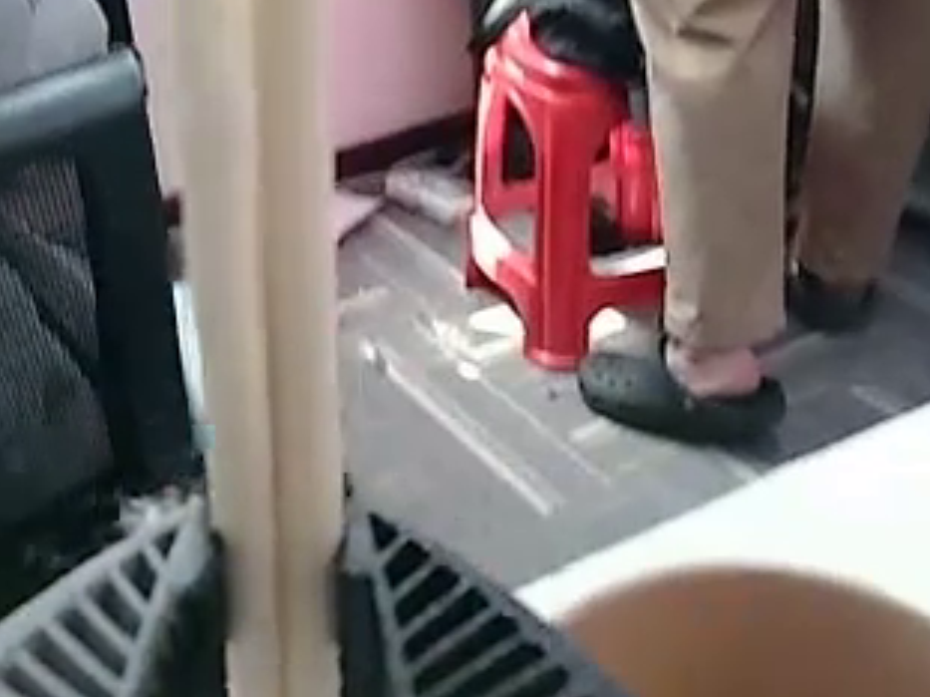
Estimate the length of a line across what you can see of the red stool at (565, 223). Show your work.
Real size ≈ 41.9 cm
Edges: (565, 64), (565, 369)
Apparent size = 369 − 64 = 305 px
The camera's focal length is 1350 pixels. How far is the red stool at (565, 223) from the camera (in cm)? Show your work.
Distance = focal length × real size / apparent size = 1350 × 41.9 / 305 = 185.5 cm
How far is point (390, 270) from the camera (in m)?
2.152
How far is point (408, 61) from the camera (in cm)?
240.3
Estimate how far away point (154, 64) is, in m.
2.193
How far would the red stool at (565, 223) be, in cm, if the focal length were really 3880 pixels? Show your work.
Distance = focal length × real size / apparent size = 3880 × 41.9 / 305 = 533.0 cm
